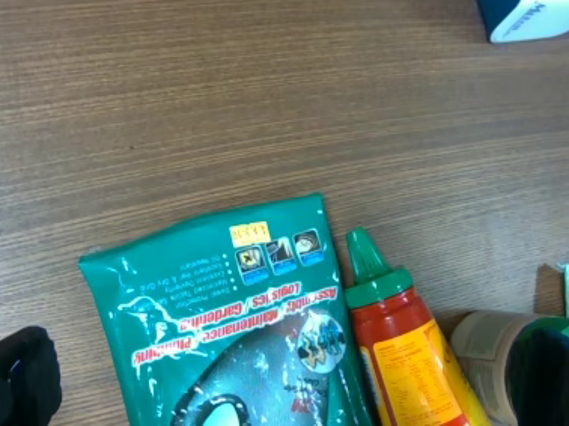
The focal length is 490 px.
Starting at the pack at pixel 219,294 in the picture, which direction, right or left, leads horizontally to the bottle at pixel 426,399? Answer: Right
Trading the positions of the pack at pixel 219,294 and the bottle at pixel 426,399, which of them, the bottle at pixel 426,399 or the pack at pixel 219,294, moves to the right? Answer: The pack
